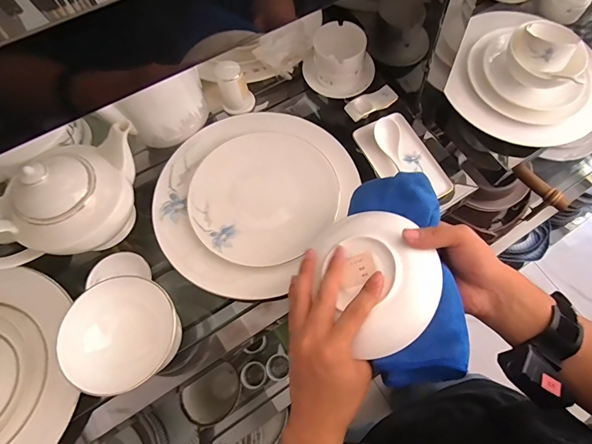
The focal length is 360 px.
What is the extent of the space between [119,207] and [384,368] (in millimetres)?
364

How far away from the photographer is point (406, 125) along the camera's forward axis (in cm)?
53.6

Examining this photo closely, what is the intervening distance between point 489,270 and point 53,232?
46.9 centimetres

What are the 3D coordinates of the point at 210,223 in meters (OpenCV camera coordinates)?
(-0.109, 0.002, 0.487)

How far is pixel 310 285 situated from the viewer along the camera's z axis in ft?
1.110

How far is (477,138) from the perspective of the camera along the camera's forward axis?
53.4cm

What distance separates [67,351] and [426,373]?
1.115ft

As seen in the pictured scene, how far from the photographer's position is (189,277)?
466 mm

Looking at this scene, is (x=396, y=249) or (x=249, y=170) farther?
(x=249, y=170)

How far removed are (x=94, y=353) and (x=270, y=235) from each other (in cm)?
22.6

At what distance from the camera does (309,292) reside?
33.6 centimetres

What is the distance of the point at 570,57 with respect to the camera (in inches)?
18.49

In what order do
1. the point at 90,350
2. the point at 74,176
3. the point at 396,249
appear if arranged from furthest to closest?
the point at 74,176
the point at 90,350
the point at 396,249

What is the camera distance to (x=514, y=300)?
1.051ft

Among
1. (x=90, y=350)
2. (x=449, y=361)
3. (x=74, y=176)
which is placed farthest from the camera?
(x=74, y=176)

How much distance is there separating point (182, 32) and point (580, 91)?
556mm

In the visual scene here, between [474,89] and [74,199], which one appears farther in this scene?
[474,89]

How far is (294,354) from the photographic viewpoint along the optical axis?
12.87 inches

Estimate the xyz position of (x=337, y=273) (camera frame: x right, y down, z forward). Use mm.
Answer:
(39, 47, 335)

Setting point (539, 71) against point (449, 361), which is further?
point (539, 71)

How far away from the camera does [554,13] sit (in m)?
0.602

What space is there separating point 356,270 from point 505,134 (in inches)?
13.75

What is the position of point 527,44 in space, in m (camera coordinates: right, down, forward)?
(0.327, -0.251, 0.483)
